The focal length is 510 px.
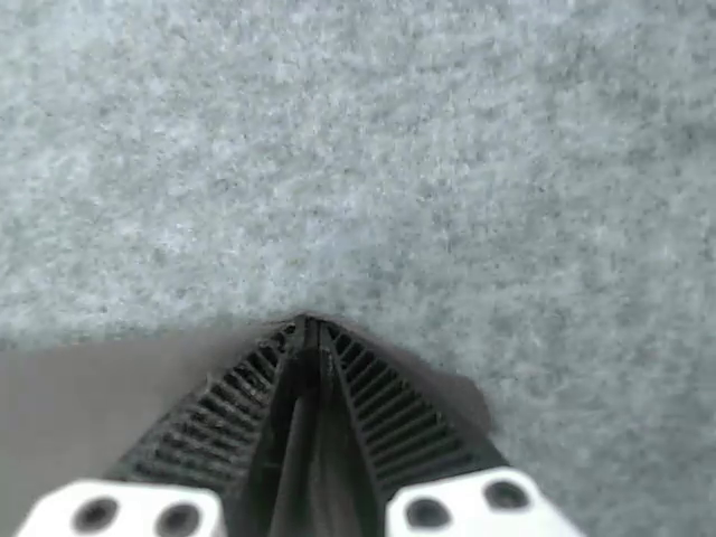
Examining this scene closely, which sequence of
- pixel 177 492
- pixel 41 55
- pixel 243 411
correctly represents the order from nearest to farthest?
pixel 177 492, pixel 243 411, pixel 41 55

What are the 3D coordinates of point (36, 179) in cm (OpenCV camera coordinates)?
(-7.5, -2.0, 12.2)

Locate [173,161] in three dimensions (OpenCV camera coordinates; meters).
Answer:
(-0.041, -0.024, 0.119)

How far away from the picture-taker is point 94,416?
122mm

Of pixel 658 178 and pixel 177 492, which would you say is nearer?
pixel 177 492

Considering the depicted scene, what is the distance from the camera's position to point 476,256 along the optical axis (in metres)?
0.116

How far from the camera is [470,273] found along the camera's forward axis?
11.7 centimetres

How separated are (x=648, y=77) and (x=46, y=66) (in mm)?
137

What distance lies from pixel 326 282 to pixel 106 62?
0.072m

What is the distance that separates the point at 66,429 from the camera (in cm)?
12.3

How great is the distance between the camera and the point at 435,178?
116 mm

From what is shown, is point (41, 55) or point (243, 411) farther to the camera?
point (41, 55)

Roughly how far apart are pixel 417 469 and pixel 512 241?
0.056m

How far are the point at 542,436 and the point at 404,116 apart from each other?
0.264 feet

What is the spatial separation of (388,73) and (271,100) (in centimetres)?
2.7

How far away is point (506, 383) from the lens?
118mm

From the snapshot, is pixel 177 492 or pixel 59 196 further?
pixel 59 196

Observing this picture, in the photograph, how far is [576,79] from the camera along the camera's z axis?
0.366 ft

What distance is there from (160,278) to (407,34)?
0.080 m

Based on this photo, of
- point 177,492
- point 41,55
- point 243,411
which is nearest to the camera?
point 177,492

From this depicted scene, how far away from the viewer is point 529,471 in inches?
4.70

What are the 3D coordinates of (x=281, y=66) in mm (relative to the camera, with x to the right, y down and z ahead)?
(-16, -45, 116)

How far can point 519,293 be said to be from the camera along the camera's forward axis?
11.6 cm
